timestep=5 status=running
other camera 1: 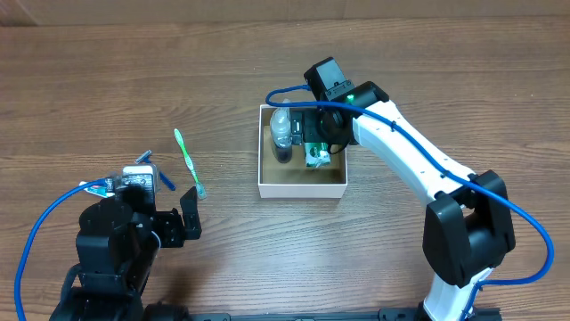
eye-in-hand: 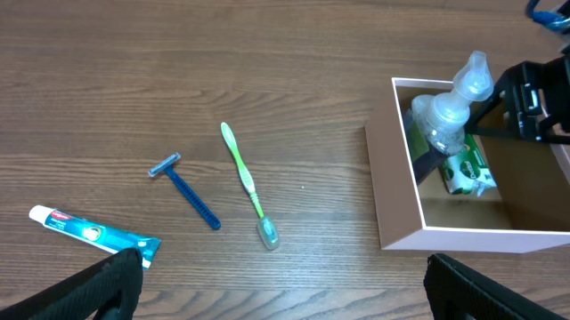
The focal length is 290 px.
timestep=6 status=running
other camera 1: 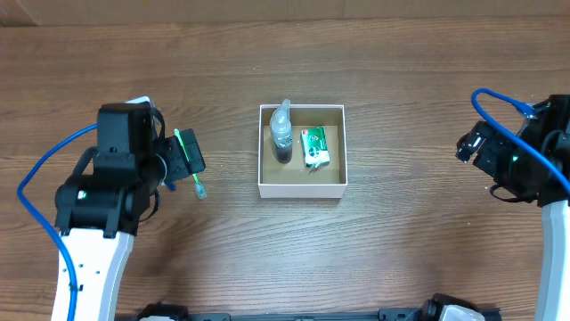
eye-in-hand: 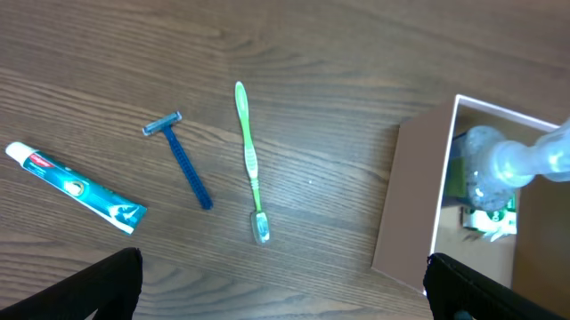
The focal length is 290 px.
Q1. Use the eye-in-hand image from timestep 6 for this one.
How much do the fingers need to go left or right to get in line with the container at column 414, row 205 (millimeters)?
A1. 128 mm to the right

